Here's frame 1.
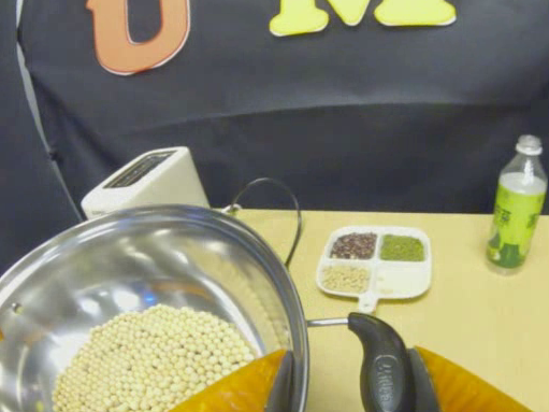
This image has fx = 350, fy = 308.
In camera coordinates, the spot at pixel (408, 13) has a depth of 512 millimeters.
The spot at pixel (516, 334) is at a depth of 305 millimeters.
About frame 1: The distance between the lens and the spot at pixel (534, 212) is 334 millimeters.
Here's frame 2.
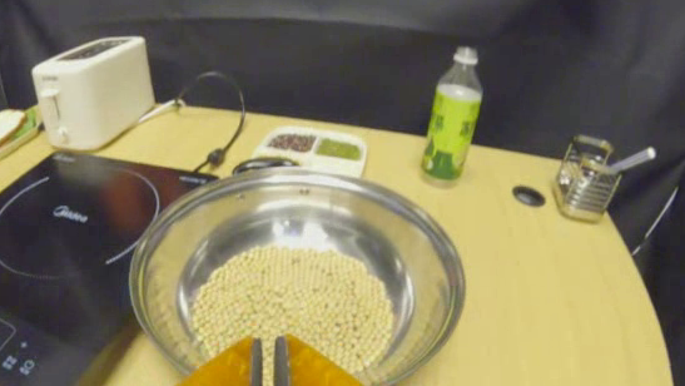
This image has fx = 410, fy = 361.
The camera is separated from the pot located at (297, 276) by 383 millimeters.
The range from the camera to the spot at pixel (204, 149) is 596 millimeters.
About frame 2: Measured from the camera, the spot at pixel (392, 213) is 406 millimeters away.
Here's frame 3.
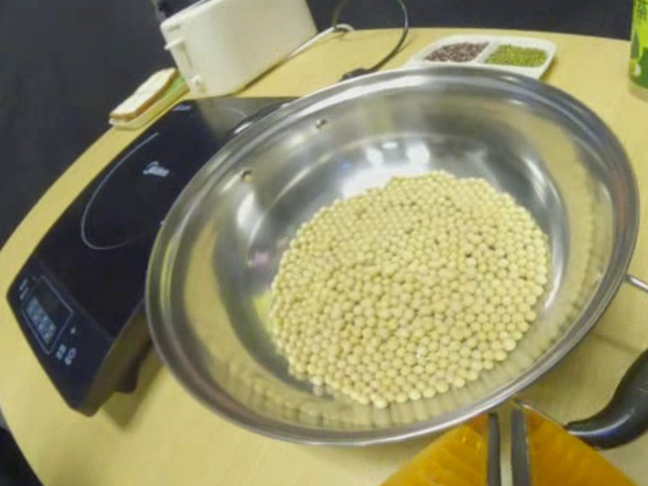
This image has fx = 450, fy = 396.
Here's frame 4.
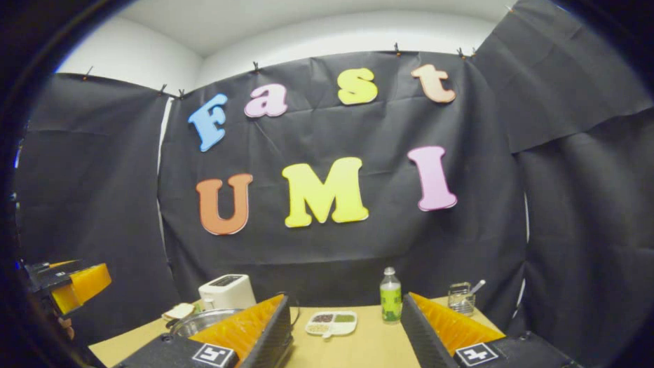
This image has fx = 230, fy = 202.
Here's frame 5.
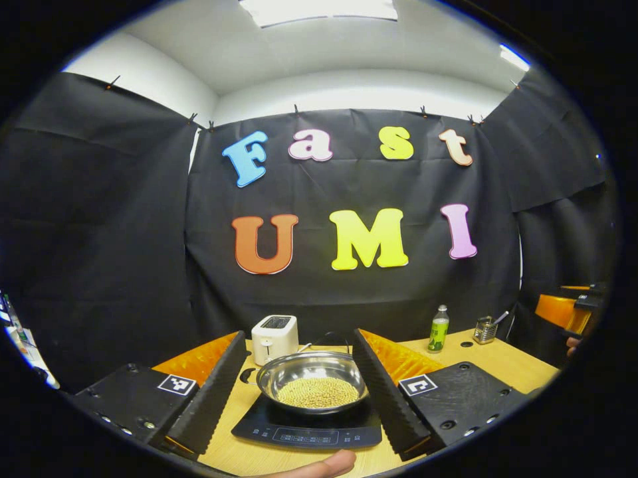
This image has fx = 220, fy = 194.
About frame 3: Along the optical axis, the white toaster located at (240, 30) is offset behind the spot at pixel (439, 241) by 294 millimeters.
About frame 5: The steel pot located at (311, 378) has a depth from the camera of 430 millimeters.
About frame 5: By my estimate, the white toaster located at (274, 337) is 537 millimeters from the camera.
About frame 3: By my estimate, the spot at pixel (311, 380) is 228 millimeters from the camera.
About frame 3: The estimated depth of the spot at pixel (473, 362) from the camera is 202 millimeters.
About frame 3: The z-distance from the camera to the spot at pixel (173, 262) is 273 millimeters.
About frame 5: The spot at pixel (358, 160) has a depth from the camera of 967 millimeters.
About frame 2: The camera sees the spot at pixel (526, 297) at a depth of 398 millimeters.
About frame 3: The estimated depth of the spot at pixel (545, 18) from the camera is 535 millimeters.
